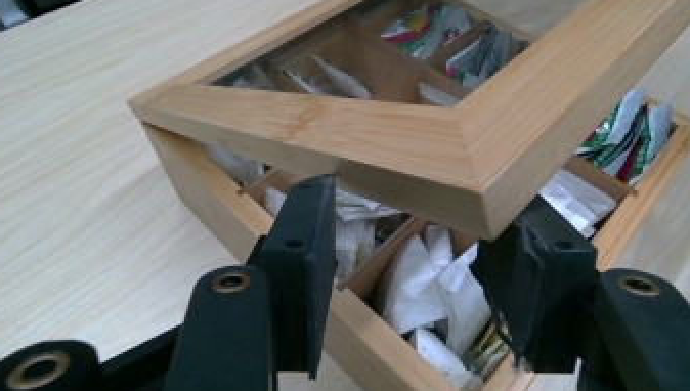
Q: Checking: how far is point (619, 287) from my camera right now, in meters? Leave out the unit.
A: 0.065
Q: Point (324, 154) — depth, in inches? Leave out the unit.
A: 4.5
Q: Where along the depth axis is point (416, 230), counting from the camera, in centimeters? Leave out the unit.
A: 21.2
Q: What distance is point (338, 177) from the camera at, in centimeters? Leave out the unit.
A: 11.9
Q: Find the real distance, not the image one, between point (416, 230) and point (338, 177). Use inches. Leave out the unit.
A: 4.0
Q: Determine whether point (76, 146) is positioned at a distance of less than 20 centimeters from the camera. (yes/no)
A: No
